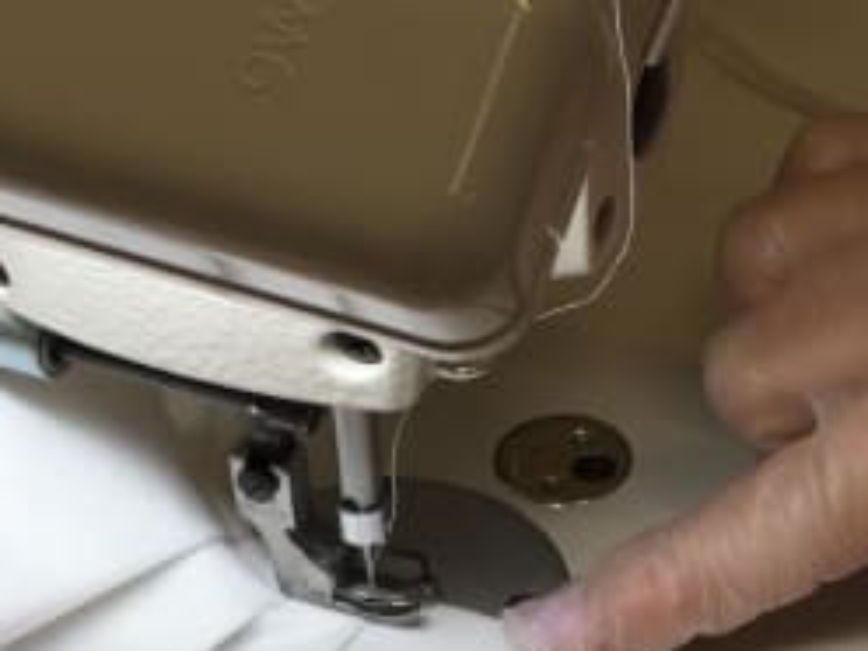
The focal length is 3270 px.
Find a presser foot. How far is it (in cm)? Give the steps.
Pixel: (313, 540)
Edges: (239, 442), (407, 624)
Span in pixels = √((407 − 239)² + (624 − 442)²) = 248 px
Actual span ≈ 4.1 cm
Depth = focal length × actual span / span in pixels = 3270 × 4.1 / 248 = 54.1 cm
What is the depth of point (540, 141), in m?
0.390
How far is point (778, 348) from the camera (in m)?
0.554
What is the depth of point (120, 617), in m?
0.550
